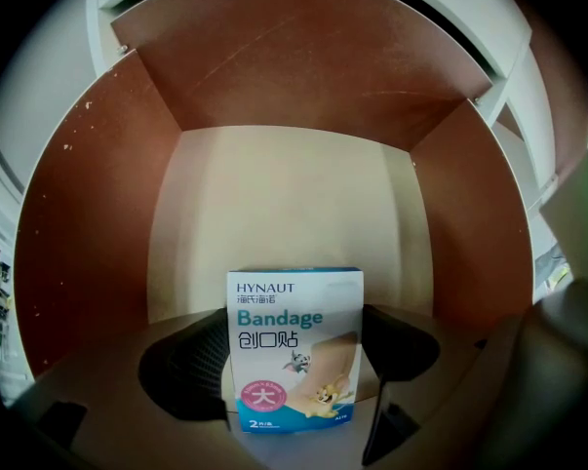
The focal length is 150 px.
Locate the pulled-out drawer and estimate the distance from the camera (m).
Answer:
[283,203], 0.113 m

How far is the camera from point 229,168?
0.115 metres

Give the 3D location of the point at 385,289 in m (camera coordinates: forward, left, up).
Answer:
(0.108, -0.077, -0.046)

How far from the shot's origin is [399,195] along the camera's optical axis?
12.6 centimetres

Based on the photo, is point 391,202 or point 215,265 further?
point 391,202

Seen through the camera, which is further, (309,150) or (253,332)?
(309,150)

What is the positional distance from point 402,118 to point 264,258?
183 mm

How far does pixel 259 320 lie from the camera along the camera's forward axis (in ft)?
0.300

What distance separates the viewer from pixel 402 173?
0.133 m

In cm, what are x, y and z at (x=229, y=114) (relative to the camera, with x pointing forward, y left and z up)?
(11.2, 6.2, 11.5)

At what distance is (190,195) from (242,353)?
0.130 metres

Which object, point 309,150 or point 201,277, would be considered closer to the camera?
point 201,277

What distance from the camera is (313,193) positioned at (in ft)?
0.384

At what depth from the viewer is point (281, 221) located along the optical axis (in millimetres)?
111

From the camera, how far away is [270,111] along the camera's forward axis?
0.113 metres

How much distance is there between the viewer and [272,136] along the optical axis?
125mm

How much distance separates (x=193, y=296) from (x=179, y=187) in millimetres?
92

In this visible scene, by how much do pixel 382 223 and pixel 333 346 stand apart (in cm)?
10.9
